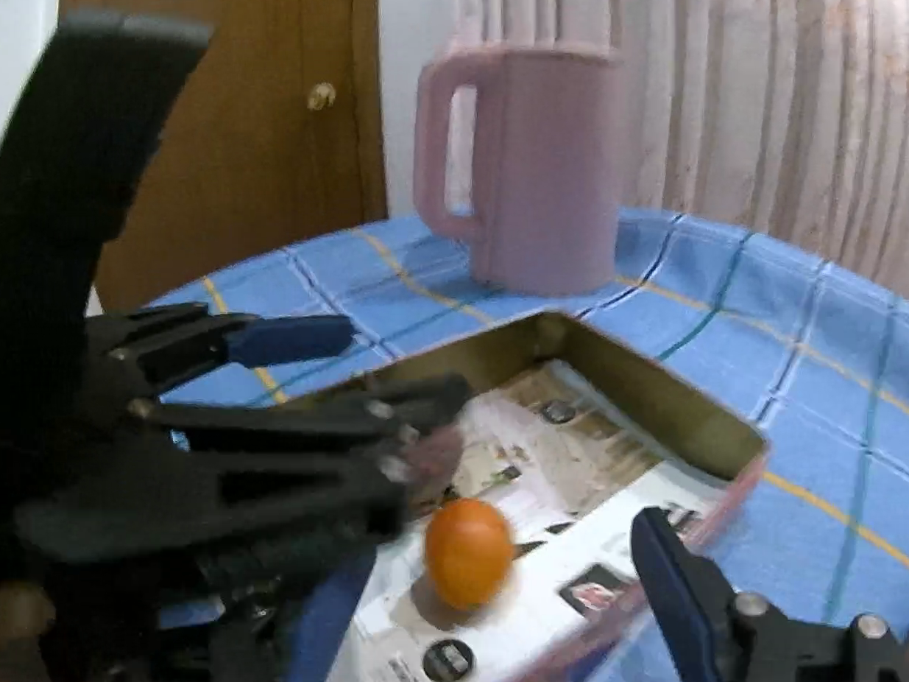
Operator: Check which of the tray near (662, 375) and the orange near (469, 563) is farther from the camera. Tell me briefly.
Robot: The tray lies farther out.
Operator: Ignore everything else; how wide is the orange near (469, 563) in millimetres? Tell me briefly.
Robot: I'd say 33 mm.
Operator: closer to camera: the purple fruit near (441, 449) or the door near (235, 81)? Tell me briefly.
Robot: The purple fruit, I think.
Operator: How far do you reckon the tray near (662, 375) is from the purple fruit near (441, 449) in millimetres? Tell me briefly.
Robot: roughly 111 mm
